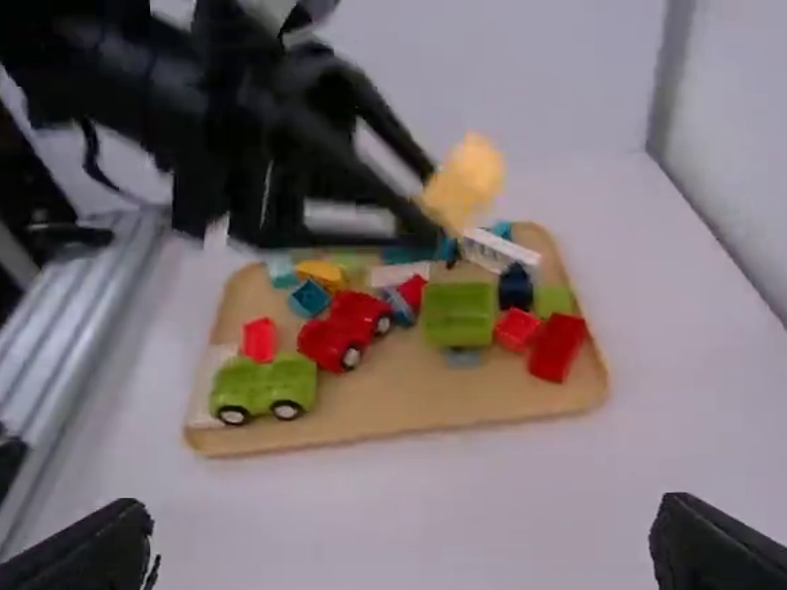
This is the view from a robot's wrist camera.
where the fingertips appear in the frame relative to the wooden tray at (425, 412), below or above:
below
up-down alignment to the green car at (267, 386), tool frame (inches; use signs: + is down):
7.2
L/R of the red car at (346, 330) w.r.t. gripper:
left
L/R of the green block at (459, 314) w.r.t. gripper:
right
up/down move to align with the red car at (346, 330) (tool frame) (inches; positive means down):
5.9
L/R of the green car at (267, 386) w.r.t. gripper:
left
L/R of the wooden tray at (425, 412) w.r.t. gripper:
right
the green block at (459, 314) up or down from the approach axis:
down
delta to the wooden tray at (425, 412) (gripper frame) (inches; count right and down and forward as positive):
0.8, 7.6, 12.4
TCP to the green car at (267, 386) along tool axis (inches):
13.5
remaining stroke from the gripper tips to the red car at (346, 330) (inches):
15.3
